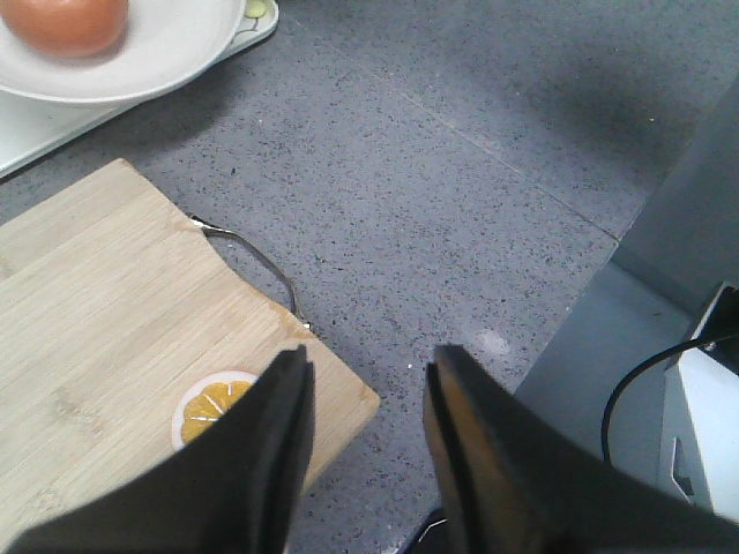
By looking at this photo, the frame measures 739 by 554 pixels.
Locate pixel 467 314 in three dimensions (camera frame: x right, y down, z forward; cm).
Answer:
(6.3, 4.1, 37.2)

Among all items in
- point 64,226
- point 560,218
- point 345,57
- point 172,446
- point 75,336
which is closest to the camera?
point 172,446

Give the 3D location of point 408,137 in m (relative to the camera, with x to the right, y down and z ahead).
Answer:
(0.030, -0.090, 0.447)

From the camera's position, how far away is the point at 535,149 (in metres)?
0.458

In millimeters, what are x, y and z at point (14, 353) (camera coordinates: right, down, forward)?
(-191, 55, 307)

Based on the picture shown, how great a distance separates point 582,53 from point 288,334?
0.391 meters

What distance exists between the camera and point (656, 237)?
1320 mm

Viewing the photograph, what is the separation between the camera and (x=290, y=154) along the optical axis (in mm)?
424

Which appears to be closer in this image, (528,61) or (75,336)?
(75,336)

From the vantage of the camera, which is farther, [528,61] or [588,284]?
[528,61]

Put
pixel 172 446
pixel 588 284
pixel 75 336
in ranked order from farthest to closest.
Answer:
pixel 588 284
pixel 75 336
pixel 172 446

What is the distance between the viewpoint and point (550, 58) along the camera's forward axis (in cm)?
52.0

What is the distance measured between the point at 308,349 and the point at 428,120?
0.225 m

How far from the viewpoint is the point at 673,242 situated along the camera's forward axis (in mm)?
1303

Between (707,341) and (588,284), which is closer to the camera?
(588,284)

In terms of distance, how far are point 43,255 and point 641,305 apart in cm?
140.1

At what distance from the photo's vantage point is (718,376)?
48.9cm

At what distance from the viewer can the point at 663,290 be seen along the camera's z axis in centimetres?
142.2

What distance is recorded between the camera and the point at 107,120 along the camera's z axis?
419mm

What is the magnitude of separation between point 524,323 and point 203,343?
203 mm

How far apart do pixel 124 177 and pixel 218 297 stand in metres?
0.110

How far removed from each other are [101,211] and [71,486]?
0.535 ft

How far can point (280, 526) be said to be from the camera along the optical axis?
90mm
